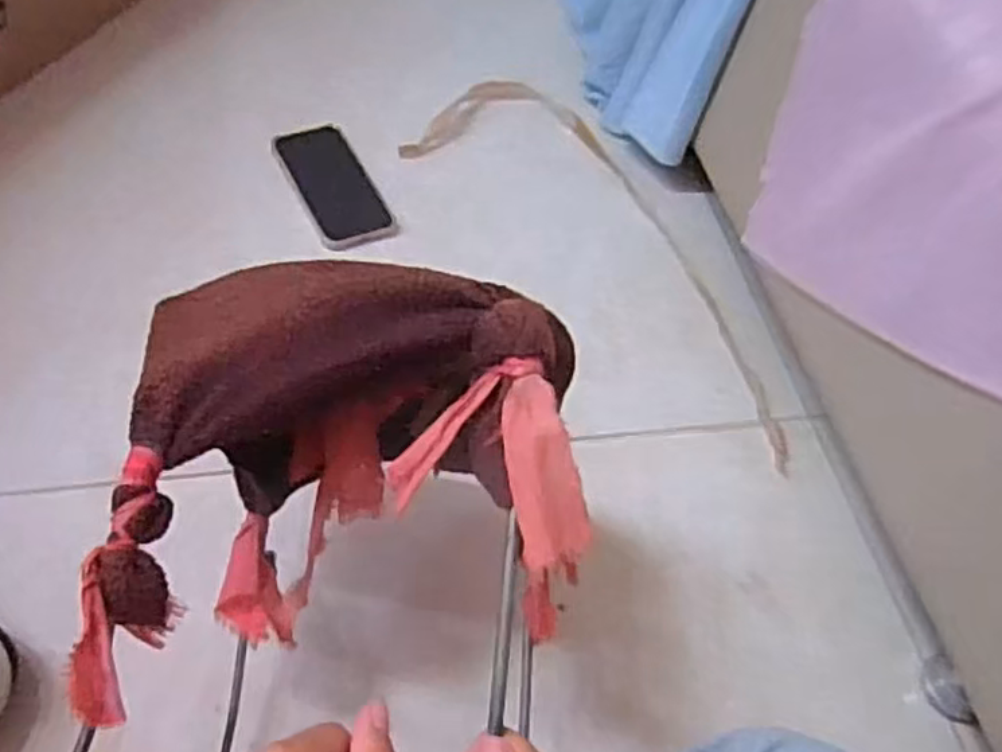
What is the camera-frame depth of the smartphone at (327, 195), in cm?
88.7
